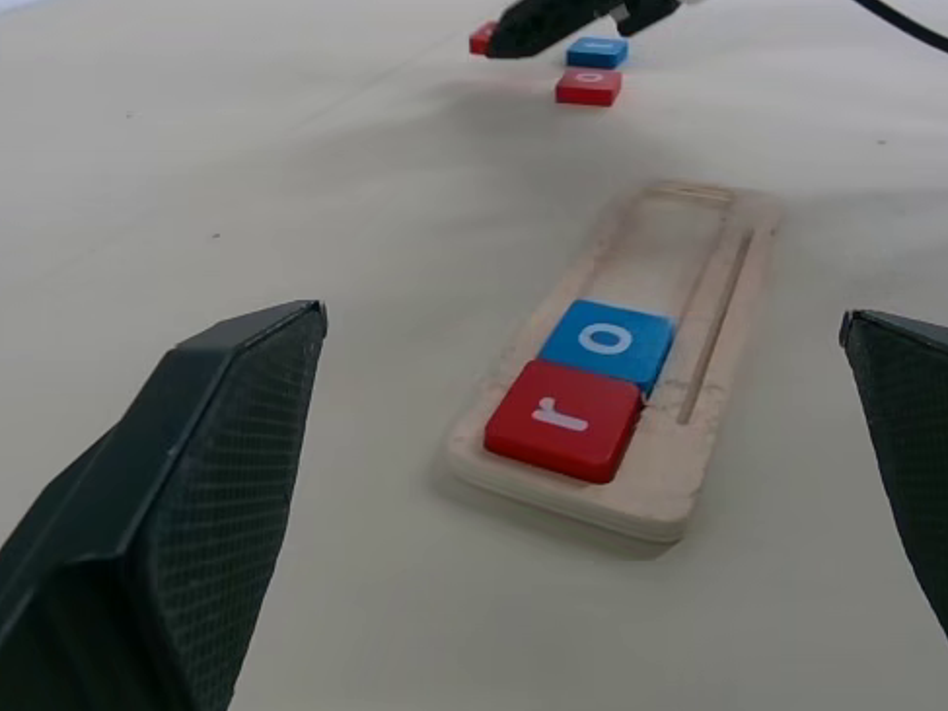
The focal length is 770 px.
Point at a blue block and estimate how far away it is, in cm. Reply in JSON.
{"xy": [606, 339], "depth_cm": 19.8}
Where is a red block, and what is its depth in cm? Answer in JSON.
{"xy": [563, 421], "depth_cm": 17.3}
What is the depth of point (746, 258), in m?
0.24
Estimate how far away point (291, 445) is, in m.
0.09
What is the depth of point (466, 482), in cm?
17.4
